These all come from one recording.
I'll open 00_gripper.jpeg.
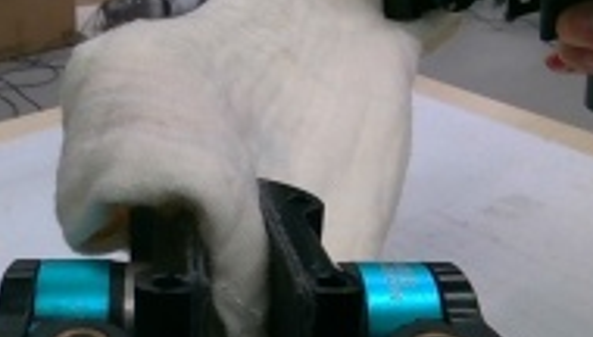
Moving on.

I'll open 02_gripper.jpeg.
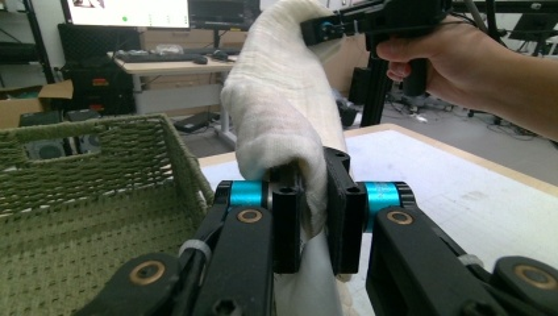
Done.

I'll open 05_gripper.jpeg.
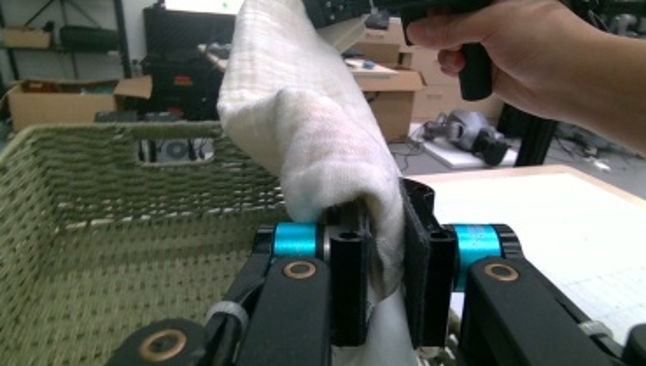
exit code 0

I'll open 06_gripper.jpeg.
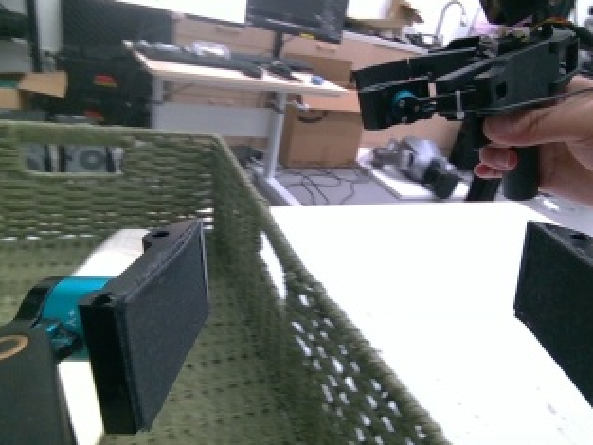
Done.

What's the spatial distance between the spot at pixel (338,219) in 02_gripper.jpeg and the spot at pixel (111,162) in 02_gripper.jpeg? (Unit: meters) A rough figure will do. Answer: 0.4 meters
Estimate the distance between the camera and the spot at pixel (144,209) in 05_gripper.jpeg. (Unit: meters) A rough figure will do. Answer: 0.4 meters
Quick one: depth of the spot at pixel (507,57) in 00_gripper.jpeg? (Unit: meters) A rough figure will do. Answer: 3.2 meters
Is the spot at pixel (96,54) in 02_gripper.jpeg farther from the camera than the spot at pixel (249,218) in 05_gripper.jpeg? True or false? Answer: true
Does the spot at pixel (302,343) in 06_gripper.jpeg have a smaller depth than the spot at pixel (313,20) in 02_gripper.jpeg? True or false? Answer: true
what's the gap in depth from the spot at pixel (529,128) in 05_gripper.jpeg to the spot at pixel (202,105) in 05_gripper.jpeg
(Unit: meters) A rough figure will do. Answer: 1.2 meters
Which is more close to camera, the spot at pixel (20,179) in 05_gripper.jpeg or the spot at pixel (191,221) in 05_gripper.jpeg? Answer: the spot at pixel (20,179) in 05_gripper.jpeg
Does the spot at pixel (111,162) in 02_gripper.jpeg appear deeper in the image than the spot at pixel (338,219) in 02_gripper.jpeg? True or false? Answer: true
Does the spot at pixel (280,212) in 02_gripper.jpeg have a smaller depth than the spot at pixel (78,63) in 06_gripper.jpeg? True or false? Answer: true
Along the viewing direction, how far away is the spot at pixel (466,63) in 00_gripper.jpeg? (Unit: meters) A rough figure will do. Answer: 3.1 meters
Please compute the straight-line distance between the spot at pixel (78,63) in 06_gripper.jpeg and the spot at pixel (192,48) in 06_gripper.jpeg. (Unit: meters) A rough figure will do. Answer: 1.1 meters
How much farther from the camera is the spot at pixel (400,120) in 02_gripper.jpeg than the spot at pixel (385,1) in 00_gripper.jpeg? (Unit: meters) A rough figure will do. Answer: 2.7 meters
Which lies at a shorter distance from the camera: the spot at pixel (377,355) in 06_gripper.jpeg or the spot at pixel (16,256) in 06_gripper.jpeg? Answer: the spot at pixel (377,355) in 06_gripper.jpeg
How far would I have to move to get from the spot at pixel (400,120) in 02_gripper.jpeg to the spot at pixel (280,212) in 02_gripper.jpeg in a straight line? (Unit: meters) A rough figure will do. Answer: 3.2 meters
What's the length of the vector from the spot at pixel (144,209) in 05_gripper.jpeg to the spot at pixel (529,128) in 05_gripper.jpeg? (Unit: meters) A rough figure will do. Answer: 1.6 meters
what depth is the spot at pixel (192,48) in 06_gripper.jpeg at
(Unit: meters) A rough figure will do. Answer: 1.7 meters
